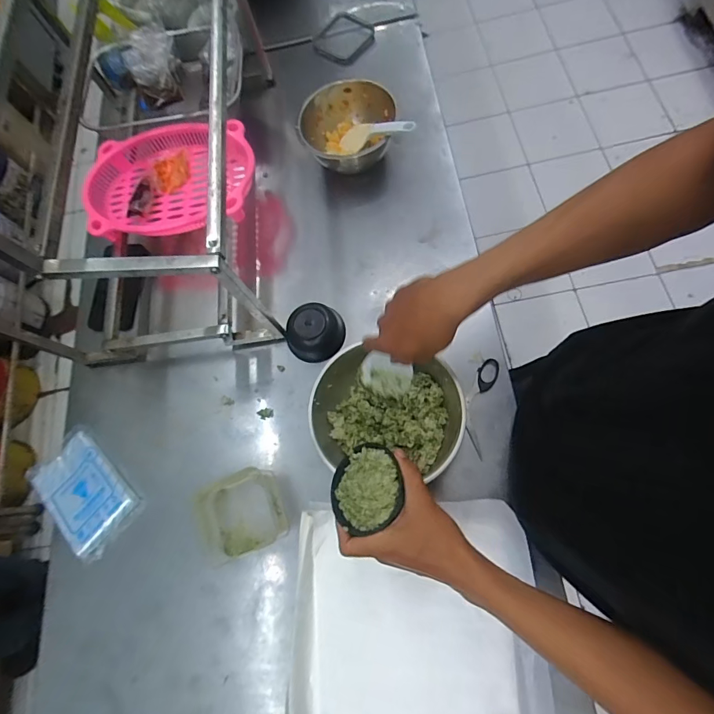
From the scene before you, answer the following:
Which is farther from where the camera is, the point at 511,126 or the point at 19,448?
the point at 511,126

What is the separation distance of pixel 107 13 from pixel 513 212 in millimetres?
1403

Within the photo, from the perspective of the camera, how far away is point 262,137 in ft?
2.831

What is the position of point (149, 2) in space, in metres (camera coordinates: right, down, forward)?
(-0.436, -0.745, 0.832)

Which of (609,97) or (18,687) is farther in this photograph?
(609,97)

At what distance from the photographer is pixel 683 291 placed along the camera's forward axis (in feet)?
4.453

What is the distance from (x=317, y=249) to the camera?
66.7 cm

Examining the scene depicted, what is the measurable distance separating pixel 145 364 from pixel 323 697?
21.40 inches

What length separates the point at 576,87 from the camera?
1.719m

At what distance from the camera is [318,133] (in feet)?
2.368

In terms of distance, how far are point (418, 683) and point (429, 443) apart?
10.85 inches

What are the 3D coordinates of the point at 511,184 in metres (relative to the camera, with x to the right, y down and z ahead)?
(0.646, -0.721, 1.657)

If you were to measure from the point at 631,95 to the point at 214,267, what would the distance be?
2061 millimetres

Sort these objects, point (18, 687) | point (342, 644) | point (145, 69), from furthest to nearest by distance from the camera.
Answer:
point (18, 687) > point (145, 69) > point (342, 644)

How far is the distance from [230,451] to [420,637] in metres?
0.345

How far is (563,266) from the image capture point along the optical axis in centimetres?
35.5

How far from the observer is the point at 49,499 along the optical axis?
584 mm

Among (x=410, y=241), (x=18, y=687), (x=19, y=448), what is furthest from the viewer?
(x=19, y=448)

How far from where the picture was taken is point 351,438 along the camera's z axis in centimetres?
53.6

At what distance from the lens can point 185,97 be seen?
31.00 inches

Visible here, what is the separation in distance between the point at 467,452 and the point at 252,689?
0.399 m

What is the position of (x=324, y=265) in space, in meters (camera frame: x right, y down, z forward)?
(-0.054, -0.151, 0.656)

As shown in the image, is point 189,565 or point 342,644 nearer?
point 342,644
